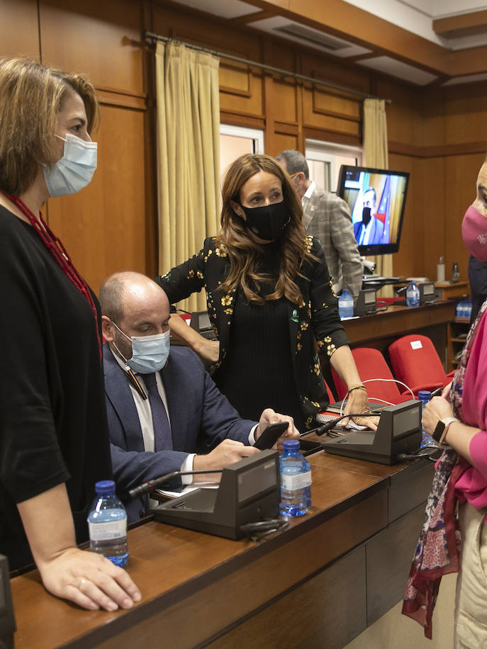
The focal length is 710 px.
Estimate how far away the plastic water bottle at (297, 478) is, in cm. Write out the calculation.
Endpoints: (294, 439), (295, 516)
Real size ≈ 16.1 cm
Size in the image = √((295 − 294)² + (516 − 439)²) = 77 px
Distance from the camera = focal length × real size / size in the image = 710 × 16.1 / 77 = 148.5 cm
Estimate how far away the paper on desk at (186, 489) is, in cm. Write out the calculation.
Endpoints: (155, 495), (217, 484)
Real size ≈ 14.5 cm
Size in the image = √((217 − 155)² + (495 − 484)²) = 63 px
Distance from the camera = focal length × real size / size in the image = 710 × 14.5 / 63 = 163.4 cm
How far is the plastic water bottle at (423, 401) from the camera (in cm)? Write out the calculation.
Endpoints: (424, 390), (426, 447)
Real size ≈ 16.8 cm
Size in the image = √((426 − 424)² + (447 − 390)²) = 57 px
Distance from the camera = focal length × real size / size in the image = 710 × 16.8 / 57 = 209.3 cm
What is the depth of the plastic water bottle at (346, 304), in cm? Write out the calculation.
Endpoints: (345, 289), (345, 318)
Real size ≈ 18.1 cm
Size in the image = 318 − 289 = 29 px
Distance from the camera = focal length × real size / size in the image = 710 × 18.1 / 29 = 443.1 cm
